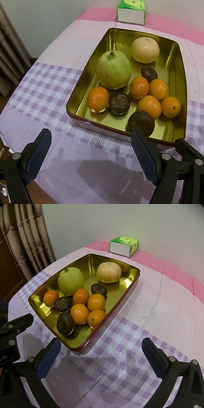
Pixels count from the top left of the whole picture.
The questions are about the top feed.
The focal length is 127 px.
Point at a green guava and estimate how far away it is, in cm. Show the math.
Location: (113, 72)
Opposite edges: (106, 51), (120, 88)
Size in pixels = sqrt((120 - 106)^2 + (88 - 51)^2) = 40 px
True size ≈ 6.6 cm
Distance = focal length * true size / size in pixels = 127 * 6.6 / 40 = 21.0 cm
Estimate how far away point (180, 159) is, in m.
0.151
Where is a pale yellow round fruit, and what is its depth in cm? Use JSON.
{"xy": [146, 50], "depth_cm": 23.1}
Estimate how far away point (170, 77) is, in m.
0.235
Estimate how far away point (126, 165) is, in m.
0.167
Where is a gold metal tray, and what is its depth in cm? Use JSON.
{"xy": [181, 72], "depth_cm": 19.0}
